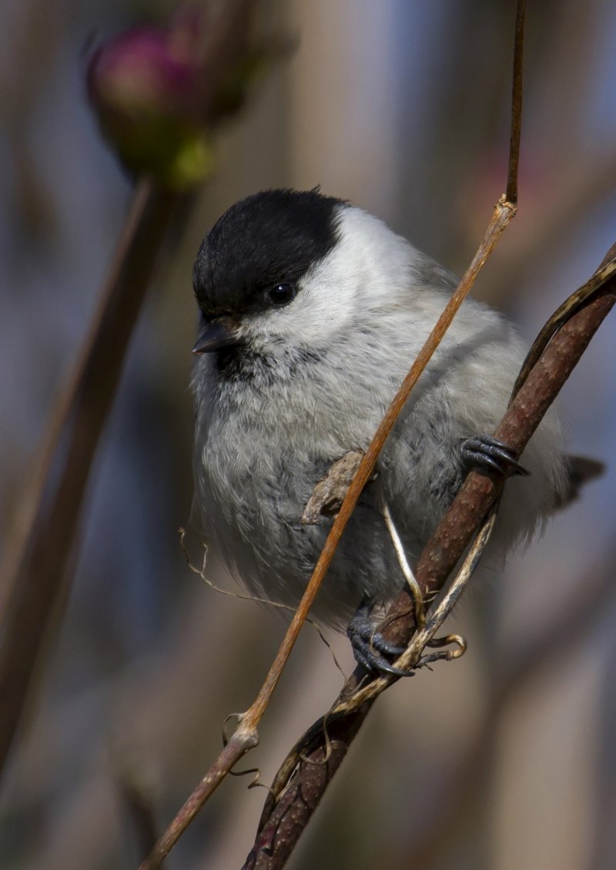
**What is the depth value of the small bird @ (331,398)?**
About 0.167 m.

